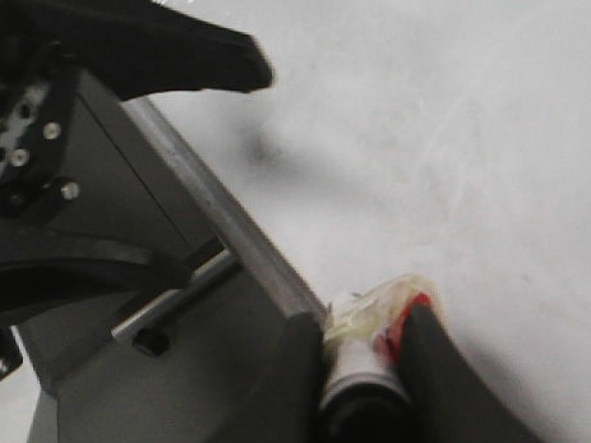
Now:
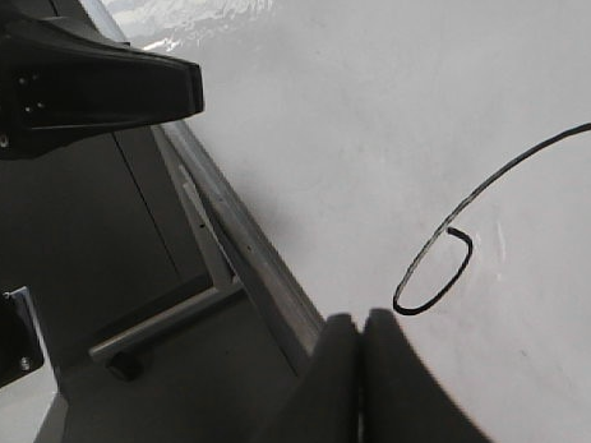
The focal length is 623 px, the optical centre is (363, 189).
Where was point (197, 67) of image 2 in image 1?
moved
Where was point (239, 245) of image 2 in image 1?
[198, 202]
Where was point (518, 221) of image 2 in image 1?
[501, 119]
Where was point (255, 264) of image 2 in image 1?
[218, 220]
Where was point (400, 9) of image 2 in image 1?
out of view
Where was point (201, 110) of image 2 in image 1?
moved
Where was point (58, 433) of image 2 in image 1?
[50, 429]
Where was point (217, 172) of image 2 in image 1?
[167, 125]
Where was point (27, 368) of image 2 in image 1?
[4, 366]
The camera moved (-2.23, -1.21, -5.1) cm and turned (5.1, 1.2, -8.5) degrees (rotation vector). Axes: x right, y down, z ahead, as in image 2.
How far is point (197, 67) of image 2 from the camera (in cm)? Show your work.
Same point in image 1: it moved, so can't triangulate
Depth ≈ 26.2 cm
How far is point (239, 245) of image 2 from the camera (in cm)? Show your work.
Same point in image 1: (198, 202)
Lens distortion: small
Corrected for the turn = (198, 202) rotated by (-5.1, -1.2, 8.5) degrees = (179, 232)
Parallax in x = 179 - 239 = -60 px
Pixels from centre = 179 - 363 = -184 px
Depth = (focal length · move right - pixels from centre · move ahead) / parallax = (623 · (-2.23) - (-184) · (-5.1)) / (-60) = (-1389.29 - 938.4) / (-60) = -2327.69 / (-60) = 38.8 cm
